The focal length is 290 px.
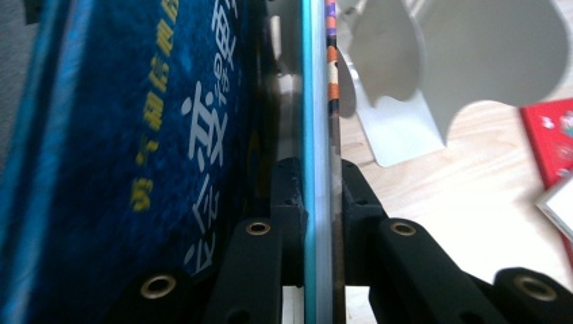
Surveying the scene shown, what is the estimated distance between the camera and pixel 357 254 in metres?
0.08

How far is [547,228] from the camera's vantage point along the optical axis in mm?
326

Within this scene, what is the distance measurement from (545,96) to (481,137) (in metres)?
0.15

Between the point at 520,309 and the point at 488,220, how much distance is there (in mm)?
335

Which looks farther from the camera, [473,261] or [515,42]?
[473,261]

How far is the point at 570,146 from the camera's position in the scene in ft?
1.10

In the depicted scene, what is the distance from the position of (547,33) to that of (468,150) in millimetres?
172

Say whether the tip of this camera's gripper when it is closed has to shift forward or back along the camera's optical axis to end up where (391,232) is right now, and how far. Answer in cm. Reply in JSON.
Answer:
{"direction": "back", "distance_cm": 4.3}

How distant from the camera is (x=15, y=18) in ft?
3.63

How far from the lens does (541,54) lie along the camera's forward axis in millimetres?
202

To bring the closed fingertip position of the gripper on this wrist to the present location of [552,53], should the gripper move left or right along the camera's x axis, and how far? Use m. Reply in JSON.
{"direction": "right", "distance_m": 0.169}

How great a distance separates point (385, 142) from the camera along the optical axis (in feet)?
1.13

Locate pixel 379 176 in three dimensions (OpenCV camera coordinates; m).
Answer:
(0.107, 0.016, 0.339)

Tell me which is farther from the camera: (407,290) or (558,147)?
(558,147)

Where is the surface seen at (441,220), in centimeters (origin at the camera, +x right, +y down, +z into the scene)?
(17.4, 6.6, 32.8)

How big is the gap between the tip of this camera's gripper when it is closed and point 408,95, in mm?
190

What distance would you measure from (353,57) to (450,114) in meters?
0.12

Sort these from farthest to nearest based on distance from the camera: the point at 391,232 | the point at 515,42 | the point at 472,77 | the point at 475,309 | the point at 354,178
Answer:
the point at 472,77, the point at 515,42, the point at 354,178, the point at 391,232, the point at 475,309

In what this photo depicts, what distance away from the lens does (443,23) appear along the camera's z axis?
10.96 inches

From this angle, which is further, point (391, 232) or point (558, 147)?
point (558, 147)

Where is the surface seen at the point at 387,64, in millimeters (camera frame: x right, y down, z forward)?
(94, -91, 272)

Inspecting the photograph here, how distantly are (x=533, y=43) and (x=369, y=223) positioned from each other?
221 millimetres

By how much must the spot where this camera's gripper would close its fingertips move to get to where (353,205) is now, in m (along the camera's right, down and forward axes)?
(0.008, 0.004, -0.036)

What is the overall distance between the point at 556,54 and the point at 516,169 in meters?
0.19

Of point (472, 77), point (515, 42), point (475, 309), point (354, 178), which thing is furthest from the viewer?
point (472, 77)

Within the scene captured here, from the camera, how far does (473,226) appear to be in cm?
32.7

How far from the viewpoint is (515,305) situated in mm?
53
